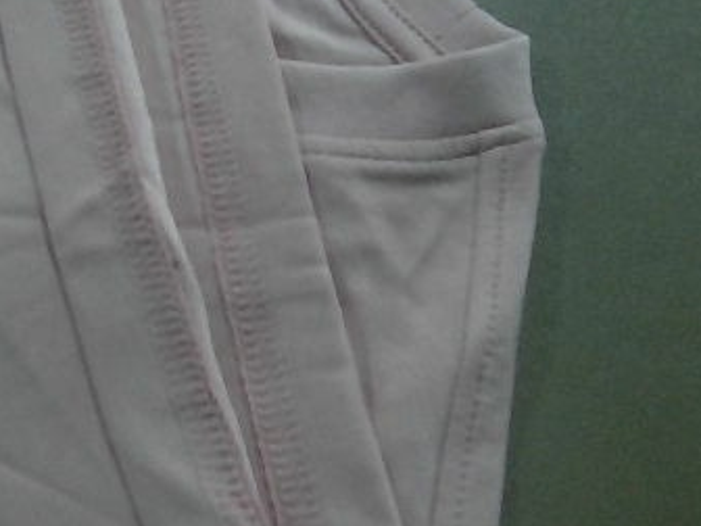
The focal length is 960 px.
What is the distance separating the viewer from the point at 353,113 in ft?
0.627

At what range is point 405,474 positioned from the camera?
0.170 meters

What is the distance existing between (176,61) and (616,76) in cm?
9.1

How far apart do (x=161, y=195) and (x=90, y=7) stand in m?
0.045

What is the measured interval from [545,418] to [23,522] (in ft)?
0.301

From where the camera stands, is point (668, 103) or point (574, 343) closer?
point (574, 343)

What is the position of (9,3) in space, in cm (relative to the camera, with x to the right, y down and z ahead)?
(-7.0, -5.3, 18.9)

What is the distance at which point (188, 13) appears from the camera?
0.636 ft

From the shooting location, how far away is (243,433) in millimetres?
169

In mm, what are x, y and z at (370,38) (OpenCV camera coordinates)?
(4, -46, 198)

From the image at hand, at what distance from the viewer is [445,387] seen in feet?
0.576

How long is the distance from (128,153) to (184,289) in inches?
1.16

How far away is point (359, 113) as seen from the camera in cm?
19.1

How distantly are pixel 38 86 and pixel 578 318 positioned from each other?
0.113 m

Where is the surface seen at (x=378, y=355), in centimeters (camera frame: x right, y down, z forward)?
(0.5, 1.7, 17.6)

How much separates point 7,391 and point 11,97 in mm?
58

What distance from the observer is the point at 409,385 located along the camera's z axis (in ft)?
0.574

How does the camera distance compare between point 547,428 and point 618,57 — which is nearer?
point 547,428

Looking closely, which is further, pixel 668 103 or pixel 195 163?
pixel 668 103

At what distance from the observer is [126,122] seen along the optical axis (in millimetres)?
184

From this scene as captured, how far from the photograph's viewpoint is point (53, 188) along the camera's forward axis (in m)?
0.177
